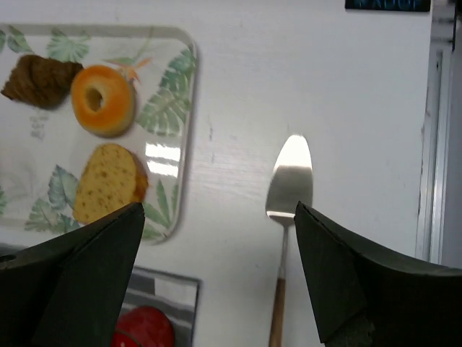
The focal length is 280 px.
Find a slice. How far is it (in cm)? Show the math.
Pixel: (112, 182)
Edges: (76, 191), (141, 164)
Size in the image = sqrt((141 - 76)^2 + (191 - 164)^2) = 70 px
Real size: about 9.3 cm
Distance from the camera = focal length * real size / size in the image = 280 * 9.3 / 70 = 37.2 cm
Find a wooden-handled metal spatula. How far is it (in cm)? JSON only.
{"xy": [291, 186], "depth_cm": 37.0}
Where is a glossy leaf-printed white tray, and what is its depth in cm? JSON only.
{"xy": [45, 147], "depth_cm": 41.4}
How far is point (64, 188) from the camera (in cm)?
40.4
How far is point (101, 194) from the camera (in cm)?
37.2
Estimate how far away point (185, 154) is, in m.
0.379
